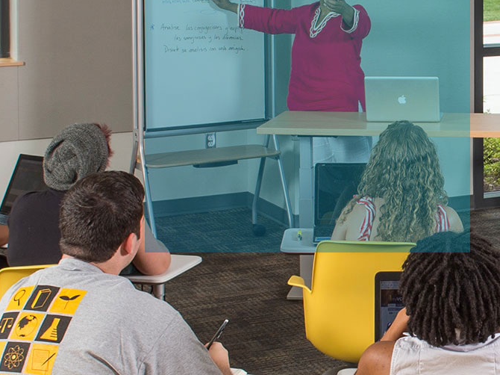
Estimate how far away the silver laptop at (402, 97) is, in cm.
367.5
